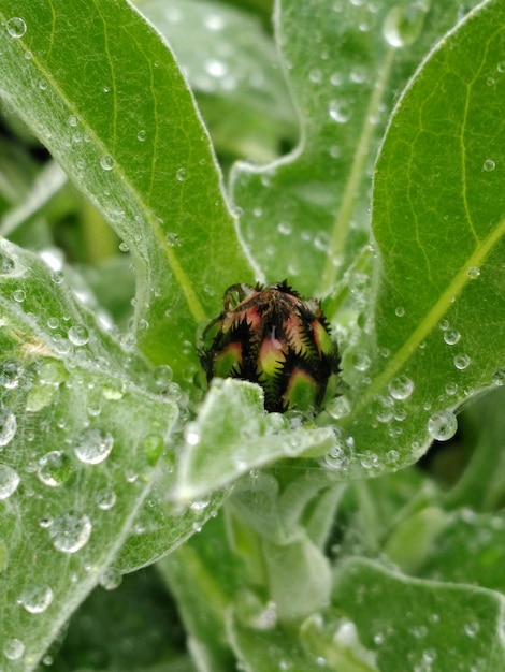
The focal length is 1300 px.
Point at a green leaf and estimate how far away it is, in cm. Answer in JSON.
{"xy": [239, 439], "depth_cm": 11.4}
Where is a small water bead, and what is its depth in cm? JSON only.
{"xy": [70, 531], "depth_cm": 11.9}
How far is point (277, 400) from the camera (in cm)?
13.9
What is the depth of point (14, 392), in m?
0.128
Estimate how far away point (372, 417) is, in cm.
14.7
